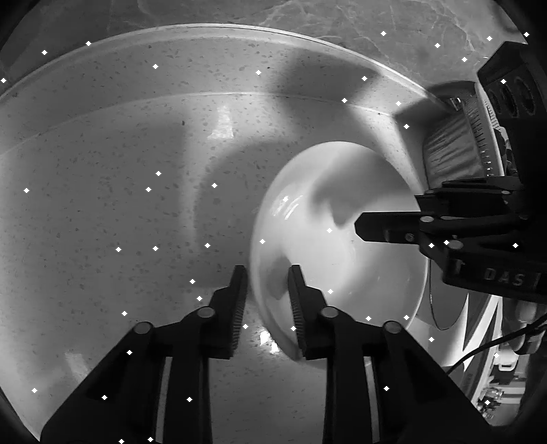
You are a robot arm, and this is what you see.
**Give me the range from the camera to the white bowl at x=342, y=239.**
155 mm

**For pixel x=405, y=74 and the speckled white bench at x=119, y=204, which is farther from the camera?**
pixel x=405, y=74

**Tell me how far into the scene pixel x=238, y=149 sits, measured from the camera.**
159 mm

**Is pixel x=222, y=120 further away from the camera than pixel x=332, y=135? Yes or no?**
no

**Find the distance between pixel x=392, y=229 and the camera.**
115 mm

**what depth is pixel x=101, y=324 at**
104 mm

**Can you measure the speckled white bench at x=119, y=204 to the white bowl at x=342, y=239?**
167 mm

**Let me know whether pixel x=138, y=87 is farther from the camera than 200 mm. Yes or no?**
no

